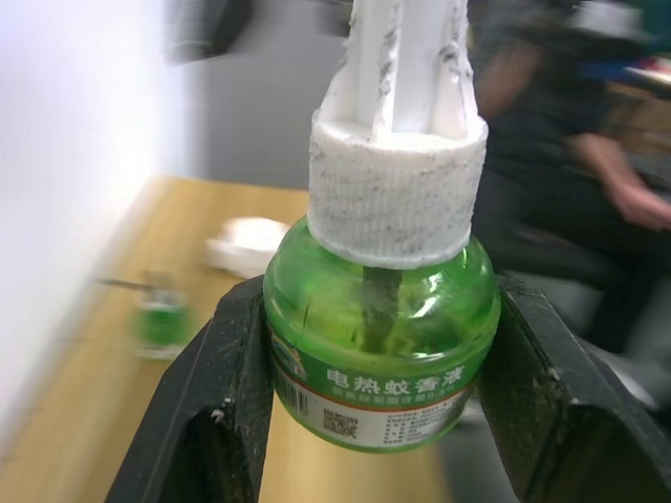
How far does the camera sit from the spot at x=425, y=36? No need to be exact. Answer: approximately 2 inches
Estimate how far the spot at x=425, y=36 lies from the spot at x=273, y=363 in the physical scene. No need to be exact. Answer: approximately 2 inches
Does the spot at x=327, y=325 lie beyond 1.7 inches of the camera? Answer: yes
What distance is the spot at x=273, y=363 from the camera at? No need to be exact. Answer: approximately 3 inches
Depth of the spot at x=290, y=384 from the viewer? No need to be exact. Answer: approximately 3 inches
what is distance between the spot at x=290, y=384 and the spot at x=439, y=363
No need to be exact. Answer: approximately 1 inch
